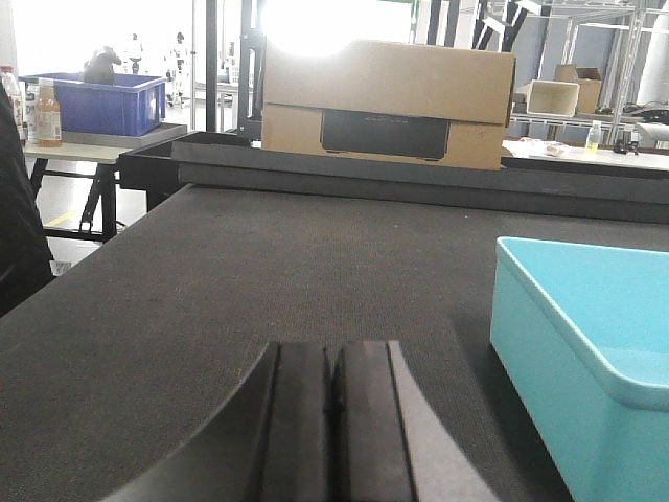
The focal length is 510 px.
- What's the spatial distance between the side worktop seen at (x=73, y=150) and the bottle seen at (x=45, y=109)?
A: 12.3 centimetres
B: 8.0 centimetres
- A
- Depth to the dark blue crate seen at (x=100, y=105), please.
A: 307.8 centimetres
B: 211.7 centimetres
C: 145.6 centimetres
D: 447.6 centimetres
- C
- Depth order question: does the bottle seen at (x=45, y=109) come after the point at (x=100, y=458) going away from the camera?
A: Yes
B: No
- A
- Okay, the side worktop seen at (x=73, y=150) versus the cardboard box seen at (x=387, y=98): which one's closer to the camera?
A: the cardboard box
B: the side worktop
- A
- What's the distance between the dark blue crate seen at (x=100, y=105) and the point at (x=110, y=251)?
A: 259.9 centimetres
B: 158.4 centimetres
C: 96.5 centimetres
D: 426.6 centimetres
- C
